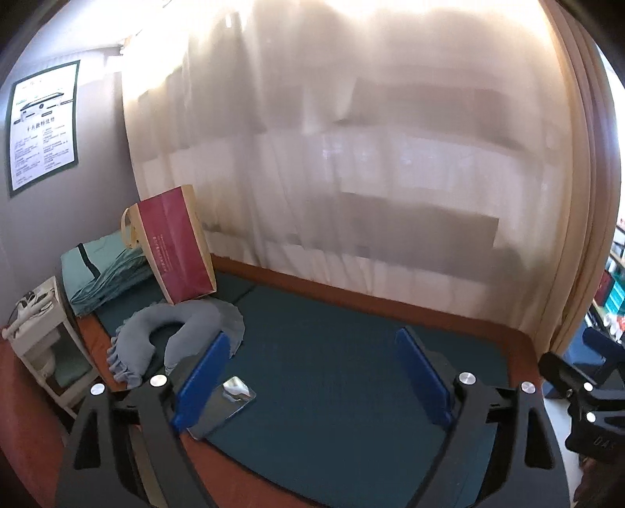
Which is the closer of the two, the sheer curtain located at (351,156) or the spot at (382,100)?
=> The spot at (382,100).
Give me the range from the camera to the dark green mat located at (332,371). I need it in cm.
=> 49 centimeters.
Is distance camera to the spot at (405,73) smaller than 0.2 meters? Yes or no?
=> No.
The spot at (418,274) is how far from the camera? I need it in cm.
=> 63 centimeters.
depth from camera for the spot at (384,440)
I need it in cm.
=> 33 centimeters.
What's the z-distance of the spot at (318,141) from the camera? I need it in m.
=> 0.56 meters.
